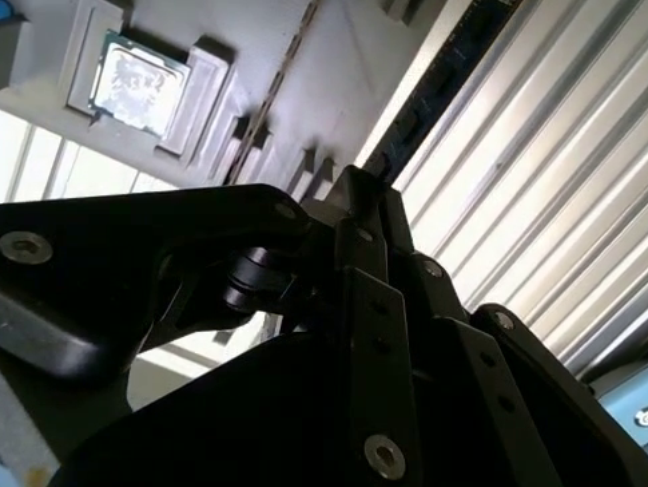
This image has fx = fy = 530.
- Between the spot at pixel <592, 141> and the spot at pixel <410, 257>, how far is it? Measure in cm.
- Approx. 18.4 cm
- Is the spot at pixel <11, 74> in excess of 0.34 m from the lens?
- No
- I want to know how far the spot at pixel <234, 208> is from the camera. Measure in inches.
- Approx. 4.0 in
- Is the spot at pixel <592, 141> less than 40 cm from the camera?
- Yes
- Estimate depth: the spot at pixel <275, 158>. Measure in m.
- Approx. 0.260 m
